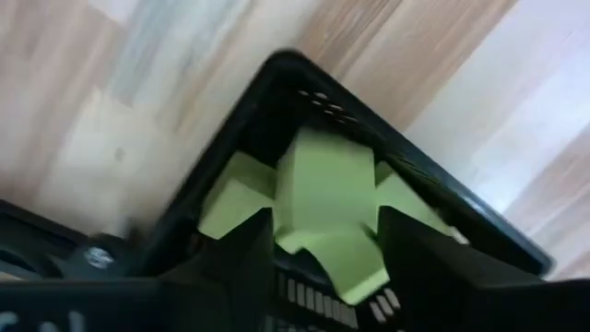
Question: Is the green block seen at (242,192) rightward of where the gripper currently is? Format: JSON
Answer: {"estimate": false}

